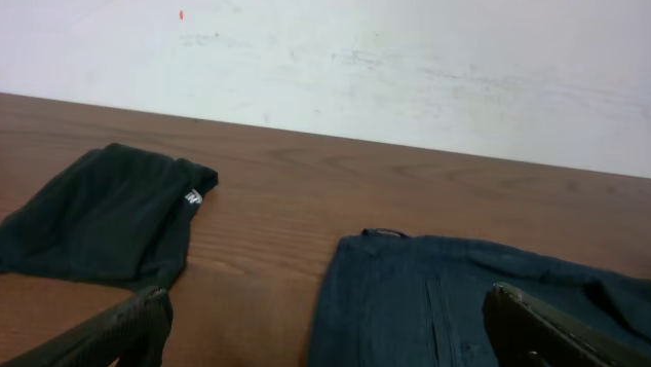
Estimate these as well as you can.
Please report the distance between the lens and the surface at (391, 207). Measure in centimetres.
44.4 centimetres.
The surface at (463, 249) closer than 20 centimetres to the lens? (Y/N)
N.
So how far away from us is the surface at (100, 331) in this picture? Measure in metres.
0.067 metres.
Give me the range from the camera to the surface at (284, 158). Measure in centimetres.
51.1 centimetres.
